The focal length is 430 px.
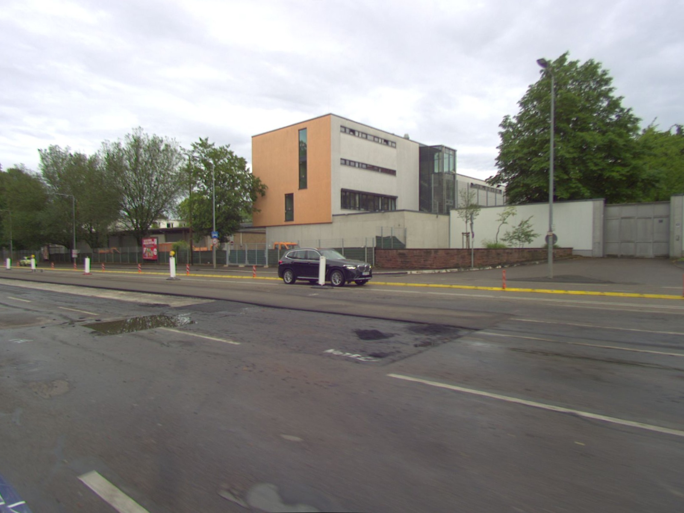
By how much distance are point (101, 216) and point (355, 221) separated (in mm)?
44442

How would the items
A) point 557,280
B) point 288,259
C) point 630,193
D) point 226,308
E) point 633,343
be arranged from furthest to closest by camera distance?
1. point 630,193
2. point 557,280
3. point 288,259
4. point 226,308
5. point 633,343

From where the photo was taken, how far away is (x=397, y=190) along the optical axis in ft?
162

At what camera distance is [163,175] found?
58874 millimetres

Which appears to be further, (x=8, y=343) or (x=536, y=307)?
(x=536, y=307)

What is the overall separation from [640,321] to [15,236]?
89964 millimetres

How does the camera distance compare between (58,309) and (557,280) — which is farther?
(557,280)

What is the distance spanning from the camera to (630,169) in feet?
114

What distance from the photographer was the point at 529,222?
36.9 meters

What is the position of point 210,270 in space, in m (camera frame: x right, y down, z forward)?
(-12.73, 1.37, 40.67)

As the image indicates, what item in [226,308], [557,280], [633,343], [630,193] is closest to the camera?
[633,343]

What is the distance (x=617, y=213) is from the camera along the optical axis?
3337 cm

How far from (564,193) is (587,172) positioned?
2421 mm

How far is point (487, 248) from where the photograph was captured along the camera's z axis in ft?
104

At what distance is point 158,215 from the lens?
2252 inches

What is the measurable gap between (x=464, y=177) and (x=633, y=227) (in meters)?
26.7

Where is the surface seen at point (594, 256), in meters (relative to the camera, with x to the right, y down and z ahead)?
(19.39, -0.02, 33.89)

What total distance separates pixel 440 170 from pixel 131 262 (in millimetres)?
41876

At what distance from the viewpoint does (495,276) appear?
2582 centimetres

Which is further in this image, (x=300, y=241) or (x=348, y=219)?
(x=300, y=241)

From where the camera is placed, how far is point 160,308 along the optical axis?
1286 centimetres

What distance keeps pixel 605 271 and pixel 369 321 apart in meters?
21.4

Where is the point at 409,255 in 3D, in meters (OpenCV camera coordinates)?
(4.80, -0.04, 30.63)
